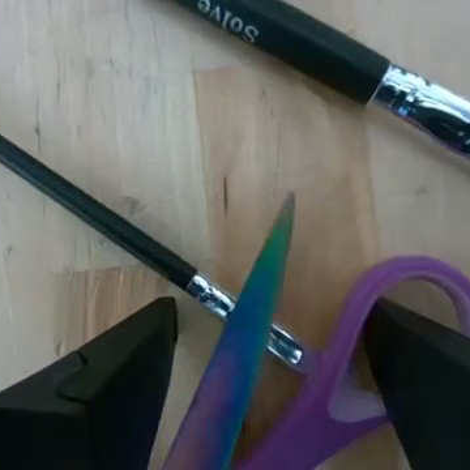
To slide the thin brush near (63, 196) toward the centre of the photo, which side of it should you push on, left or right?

left

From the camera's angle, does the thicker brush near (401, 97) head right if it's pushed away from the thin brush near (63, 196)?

yes

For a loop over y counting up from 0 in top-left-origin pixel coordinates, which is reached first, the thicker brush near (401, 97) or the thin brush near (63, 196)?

the thicker brush

